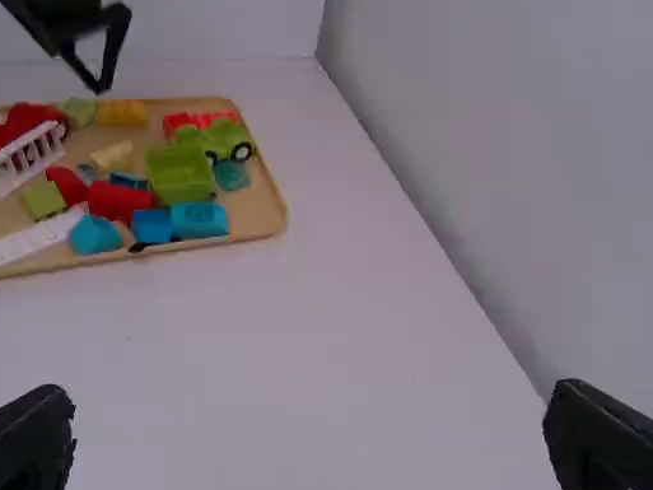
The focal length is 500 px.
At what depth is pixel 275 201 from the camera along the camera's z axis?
1.889 ft

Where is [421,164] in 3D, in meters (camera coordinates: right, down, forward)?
(0.122, -0.103, 0.643)

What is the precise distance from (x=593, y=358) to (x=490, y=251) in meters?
0.149

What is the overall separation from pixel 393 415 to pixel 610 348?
190mm

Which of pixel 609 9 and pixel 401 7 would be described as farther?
pixel 401 7

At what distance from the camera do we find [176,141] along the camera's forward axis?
0.584 meters

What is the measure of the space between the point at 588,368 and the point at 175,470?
0.357m

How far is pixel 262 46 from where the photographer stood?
79.7cm

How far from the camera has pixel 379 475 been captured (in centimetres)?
39.2

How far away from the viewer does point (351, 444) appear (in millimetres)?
404

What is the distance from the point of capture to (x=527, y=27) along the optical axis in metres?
0.459

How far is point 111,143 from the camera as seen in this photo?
1.933 ft

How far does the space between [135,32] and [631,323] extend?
710 mm

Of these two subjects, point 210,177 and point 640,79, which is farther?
point 210,177

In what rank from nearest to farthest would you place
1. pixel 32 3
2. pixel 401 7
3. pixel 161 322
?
pixel 32 3, pixel 161 322, pixel 401 7

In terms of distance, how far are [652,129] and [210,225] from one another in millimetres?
387

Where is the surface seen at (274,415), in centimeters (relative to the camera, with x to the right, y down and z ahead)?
(-4.3, 13.8, 40.7)

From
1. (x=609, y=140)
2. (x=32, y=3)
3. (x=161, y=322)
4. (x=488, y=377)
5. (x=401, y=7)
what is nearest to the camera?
(x=32, y=3)

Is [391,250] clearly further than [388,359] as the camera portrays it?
Yes

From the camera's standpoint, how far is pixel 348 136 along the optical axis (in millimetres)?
703

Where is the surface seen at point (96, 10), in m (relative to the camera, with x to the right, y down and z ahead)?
(-0.172, -0.175, 0.359)

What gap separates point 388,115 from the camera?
2.289 feet

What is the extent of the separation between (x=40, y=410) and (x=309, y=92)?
0.733 meters
